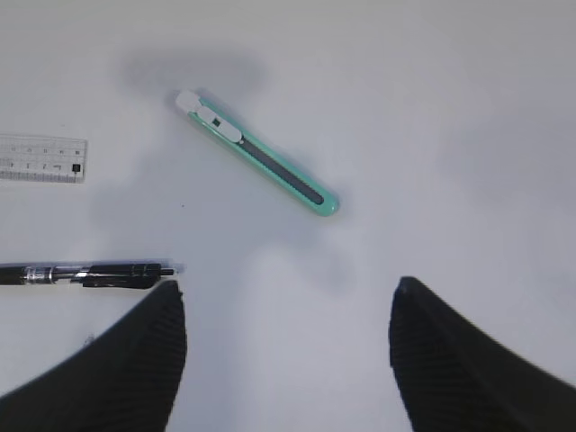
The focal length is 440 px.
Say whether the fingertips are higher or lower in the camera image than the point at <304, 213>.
Lower
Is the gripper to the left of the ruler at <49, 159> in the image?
No
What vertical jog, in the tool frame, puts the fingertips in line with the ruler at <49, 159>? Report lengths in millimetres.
26 mm down
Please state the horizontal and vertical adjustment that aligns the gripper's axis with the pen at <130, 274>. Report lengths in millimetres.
95 mm left, then 86 mm down
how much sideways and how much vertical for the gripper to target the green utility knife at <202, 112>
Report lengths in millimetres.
51 mm left, then 5 mm up
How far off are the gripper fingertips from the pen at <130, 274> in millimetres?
188 mm
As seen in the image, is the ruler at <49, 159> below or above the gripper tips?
Above
